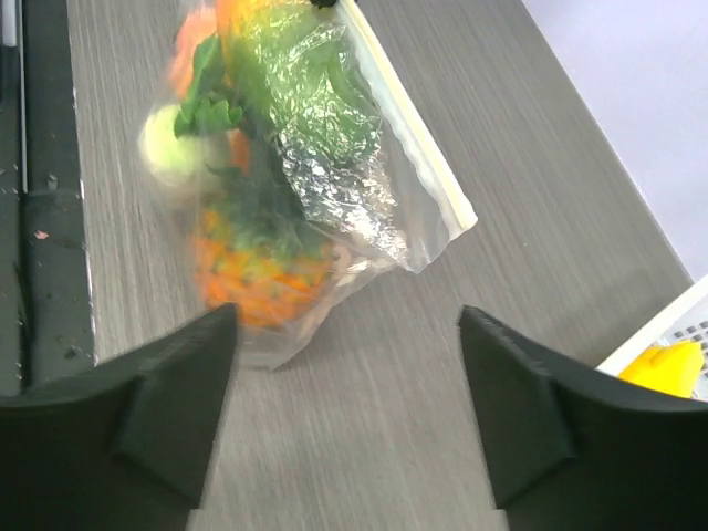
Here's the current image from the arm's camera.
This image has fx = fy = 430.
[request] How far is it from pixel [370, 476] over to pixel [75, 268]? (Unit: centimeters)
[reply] That's roughly 27.8cm.
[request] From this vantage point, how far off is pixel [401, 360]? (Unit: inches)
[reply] Looks like 15.0in.
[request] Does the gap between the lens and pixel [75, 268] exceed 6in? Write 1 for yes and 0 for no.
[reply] 1
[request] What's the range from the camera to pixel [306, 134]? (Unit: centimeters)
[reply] Pixel [306, 134] sits about 19.0cm away.
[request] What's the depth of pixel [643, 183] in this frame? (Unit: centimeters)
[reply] That's 62.5cm.
